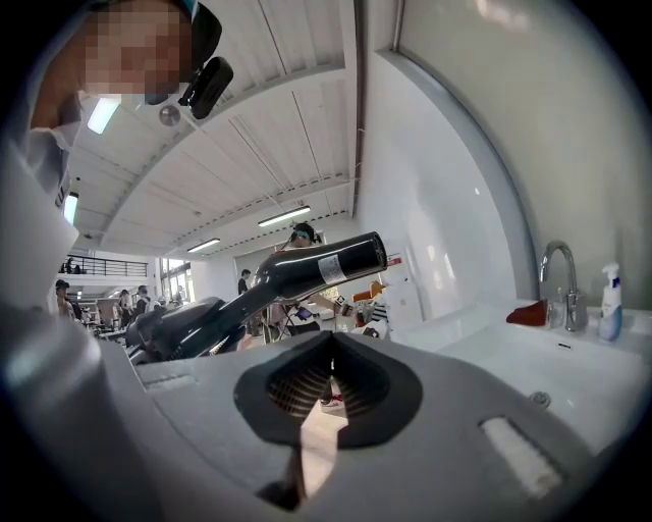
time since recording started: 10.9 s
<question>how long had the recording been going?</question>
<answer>10.9 s</answer>
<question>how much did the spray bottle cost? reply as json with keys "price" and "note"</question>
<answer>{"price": null, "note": "can't tell the price from a photo"}</answer>
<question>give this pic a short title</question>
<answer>dark bottle beside a white sink</answer>
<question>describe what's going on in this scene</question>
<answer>a fisheye view from a gripper looks out over a big white room, with a dark bottle lying at an angle just beyond the gripper. on the right there's a white sink with a curved metal faucet and a spray bottle beside it. a person with a blurred face leans in at the top left, and more people are around in the background.</answer>
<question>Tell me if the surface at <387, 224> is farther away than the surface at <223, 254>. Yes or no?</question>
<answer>No</answer>
